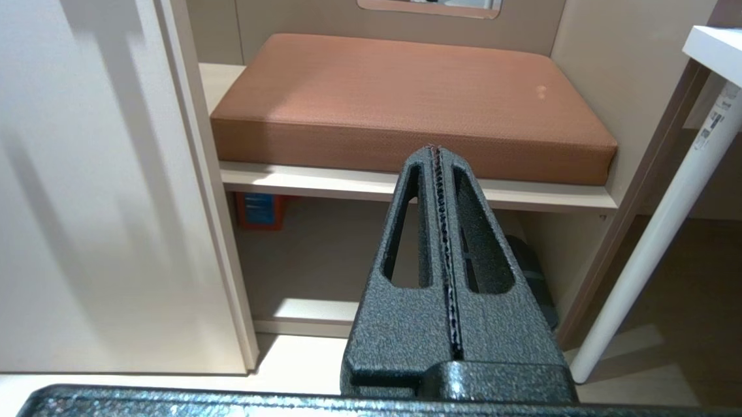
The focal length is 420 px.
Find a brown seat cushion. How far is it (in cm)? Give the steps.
Location: (340, 101)
Opposite edges: (225, 94), (598, 119)
Size in the image = √((598 - 225)² + (119 - 94)²) = 374 px
Physical size ≈ 67.8 cm
Distance from the camera = focal length · physical size / size in the image = 420 · 67.8 / 374 = 76.1 cm
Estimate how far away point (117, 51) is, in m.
0.47
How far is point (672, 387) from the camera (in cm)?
93.1
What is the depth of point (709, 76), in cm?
57.4
